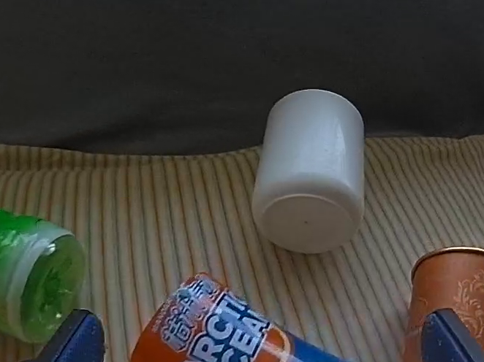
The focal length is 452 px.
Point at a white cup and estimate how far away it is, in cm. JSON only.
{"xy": [309, 182], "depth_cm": 25.7}
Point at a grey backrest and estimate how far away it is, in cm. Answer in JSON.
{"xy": [163, 14], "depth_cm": 30.7}
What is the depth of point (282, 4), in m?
0.330
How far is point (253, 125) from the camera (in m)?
0.390
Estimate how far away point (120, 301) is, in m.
0.254
